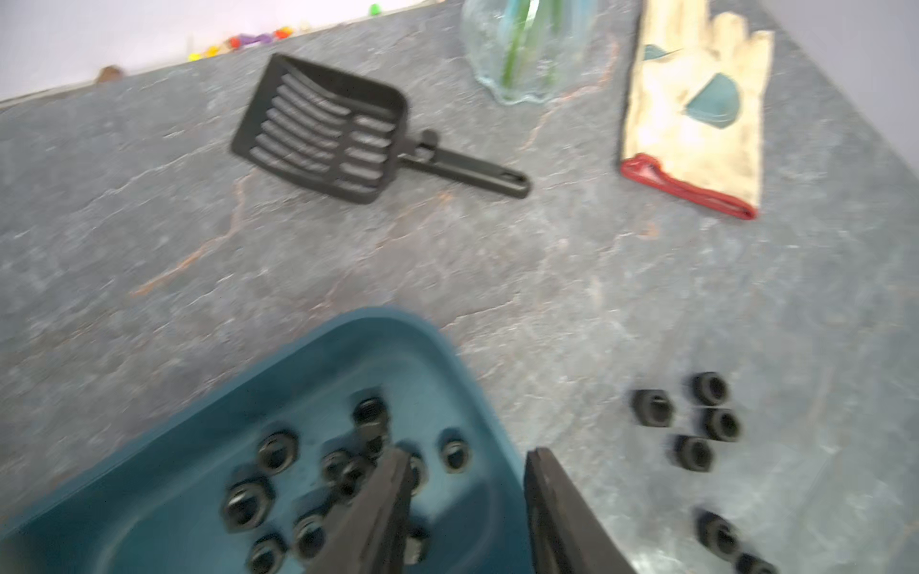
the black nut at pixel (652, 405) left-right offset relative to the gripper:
right by 136 mm
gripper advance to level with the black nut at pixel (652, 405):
106 mm
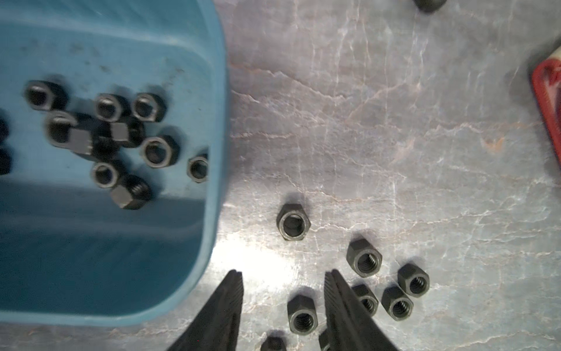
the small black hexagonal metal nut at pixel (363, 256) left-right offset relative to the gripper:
right by 66 mm
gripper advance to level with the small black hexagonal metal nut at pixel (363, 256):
53 mm
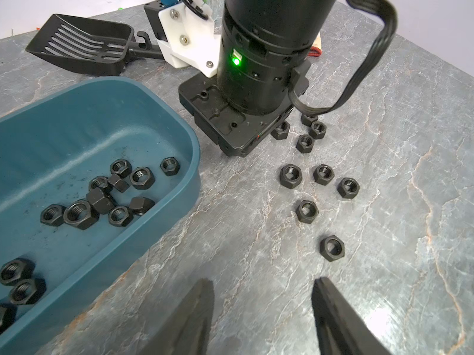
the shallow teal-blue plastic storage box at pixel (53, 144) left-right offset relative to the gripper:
left by 214 mm
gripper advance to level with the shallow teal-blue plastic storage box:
136 mm
